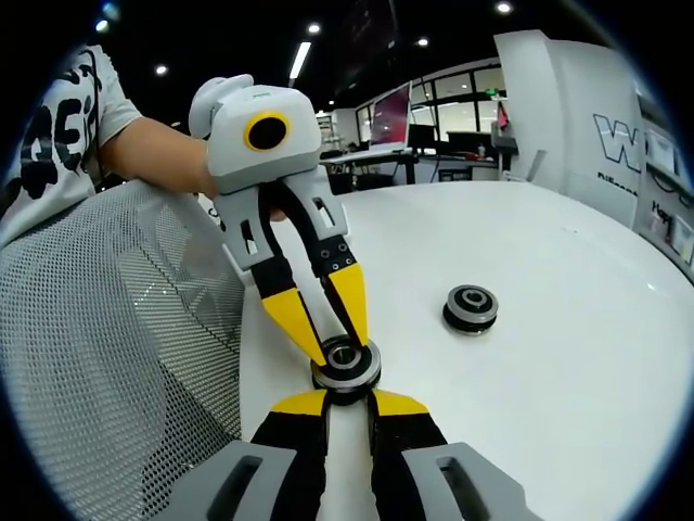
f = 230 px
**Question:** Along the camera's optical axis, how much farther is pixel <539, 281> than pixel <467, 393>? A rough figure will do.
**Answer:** 8cm

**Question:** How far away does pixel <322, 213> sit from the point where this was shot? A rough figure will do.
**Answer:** 14cm

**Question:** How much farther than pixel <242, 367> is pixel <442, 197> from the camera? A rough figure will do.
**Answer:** 36cm

